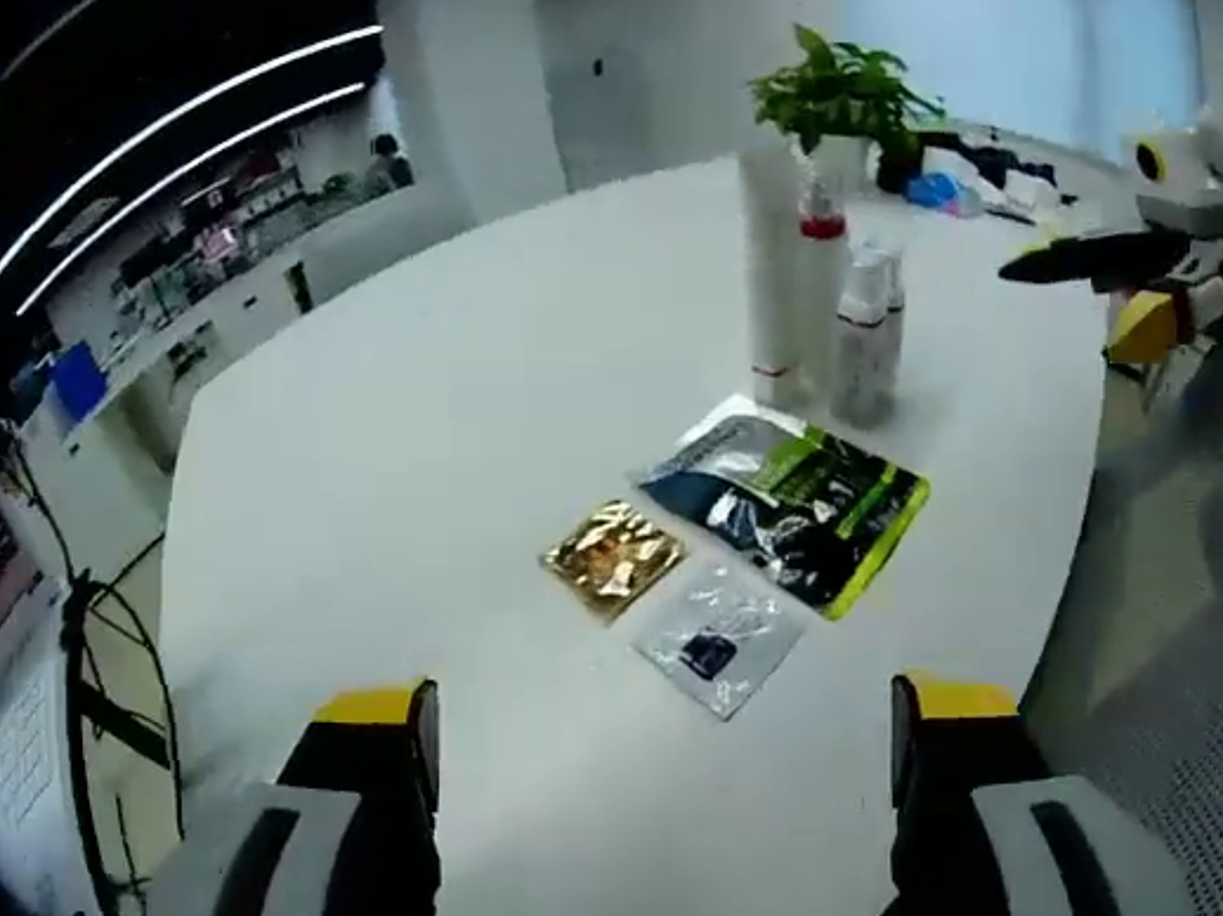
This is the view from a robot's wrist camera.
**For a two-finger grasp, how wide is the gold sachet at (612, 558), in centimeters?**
Roughly 6.0 centimeters

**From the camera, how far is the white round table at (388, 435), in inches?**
Roughly 16.1 inches

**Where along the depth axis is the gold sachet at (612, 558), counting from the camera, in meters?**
Roughly 0.279 meters

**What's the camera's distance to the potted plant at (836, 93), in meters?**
Roughly 0.740 meters

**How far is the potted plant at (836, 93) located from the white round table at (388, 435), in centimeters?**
Roughly 101.1 centimeters

